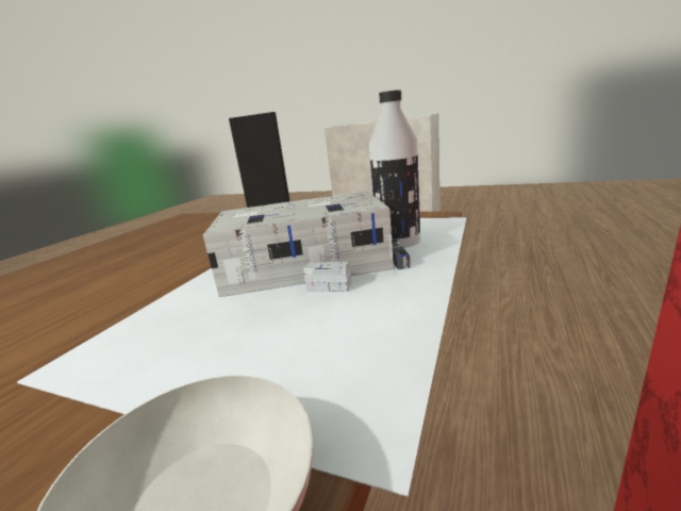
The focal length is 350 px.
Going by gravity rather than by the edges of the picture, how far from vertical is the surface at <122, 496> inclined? 59°
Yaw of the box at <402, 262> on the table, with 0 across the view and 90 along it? 85°
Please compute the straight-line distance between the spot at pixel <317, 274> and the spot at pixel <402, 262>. 11.2 cm
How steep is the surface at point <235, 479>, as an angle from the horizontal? 0°
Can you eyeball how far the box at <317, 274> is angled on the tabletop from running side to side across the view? 14°
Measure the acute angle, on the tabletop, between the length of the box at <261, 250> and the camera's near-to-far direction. 84°
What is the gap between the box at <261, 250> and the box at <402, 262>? 0.5 cm
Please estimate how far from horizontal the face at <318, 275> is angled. 90°
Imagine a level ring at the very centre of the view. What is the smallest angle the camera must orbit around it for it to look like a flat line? 20°
